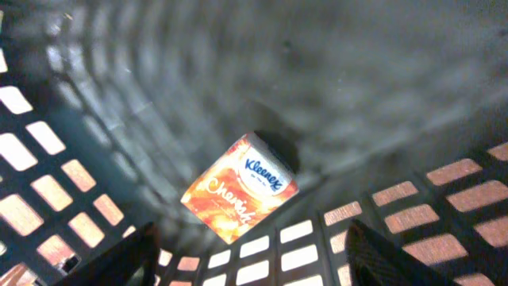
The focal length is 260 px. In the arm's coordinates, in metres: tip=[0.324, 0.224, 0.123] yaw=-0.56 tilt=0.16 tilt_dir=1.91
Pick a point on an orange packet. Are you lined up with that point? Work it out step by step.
Orange packet: pixel (246, 186)
Spot straight below the gripper: (269, 148)
Gap right in the image ~ -0.014 m
Gap up in the image ~ -0.024 m
Image right, in the arm's axes = (cos(yaw), sin(yaw)) = (cos(-0.56), sin(-0.56)) = (0.847, -0.531)
Image up, in the arm's axes = (-sin(yaw), cos(yaw)) = (0.531, 0.847)
Move = gap right * image right + gap up * image up = -0.014 * (0.847, -0.531) + (-0.024) * (0.531, 0.847) = (-0.025, -0.013) m
New position = tip + move = (0.324, 0.224) + (-0.025, -0.013) = (0.299, 0.211) m
Length of the move = sqrt((-0.025)**2 + (-0.013)**2) = 0.028 m
Lined up (within 0.02 m)? 0.028 >= 0.02, so no
